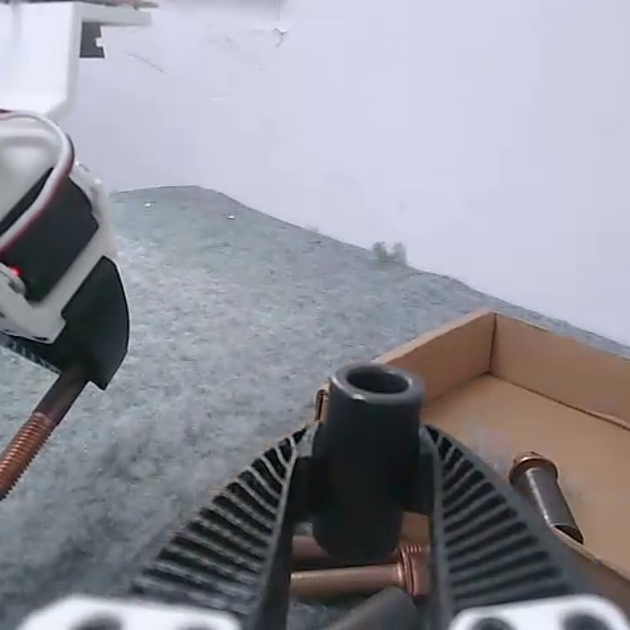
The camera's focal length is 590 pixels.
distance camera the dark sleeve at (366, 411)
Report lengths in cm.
The camera is 10.7 centimeters from the dark sleeve at (366, 411).
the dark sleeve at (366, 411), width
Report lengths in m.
Roughly 0.021 meters.
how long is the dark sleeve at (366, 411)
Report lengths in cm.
It's 3.8 centimeters long.
